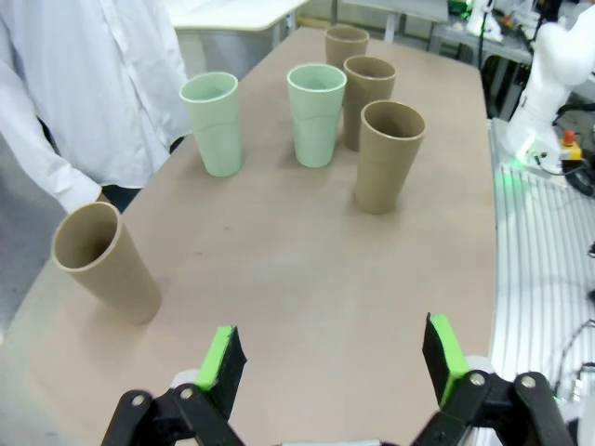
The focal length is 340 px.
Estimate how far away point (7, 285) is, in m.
1.37
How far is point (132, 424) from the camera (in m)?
0.07
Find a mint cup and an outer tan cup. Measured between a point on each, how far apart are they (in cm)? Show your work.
Mint cup: pixel (314, 113), depth ≈ 48.0 cm
Outer tan cup: pixel (346, 42), depth ≈ 56.6 cm
Offset across the image ≈ 19.3 cm
Depth offset = 56.6 - 48.0 = 8.6 cm
Distance = sqrt(offset across the image^2 + depth offset^2) = sqrt(19.3^2 + 8.6^2) = 21.1 cm
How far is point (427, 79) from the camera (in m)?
0.80
